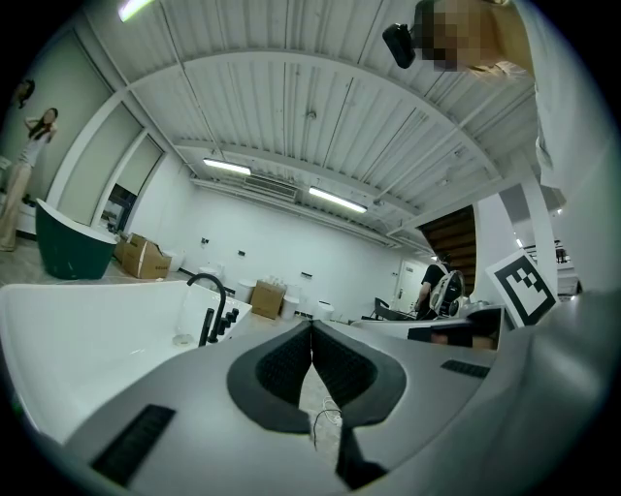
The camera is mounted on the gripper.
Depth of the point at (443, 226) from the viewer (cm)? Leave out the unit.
246.6
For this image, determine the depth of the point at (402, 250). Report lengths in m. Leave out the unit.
4.229
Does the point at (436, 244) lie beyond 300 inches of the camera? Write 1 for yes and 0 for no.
0
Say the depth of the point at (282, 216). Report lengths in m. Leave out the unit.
3.919
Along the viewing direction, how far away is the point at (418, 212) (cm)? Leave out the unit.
257.6
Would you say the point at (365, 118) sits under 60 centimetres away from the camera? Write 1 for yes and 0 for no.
0
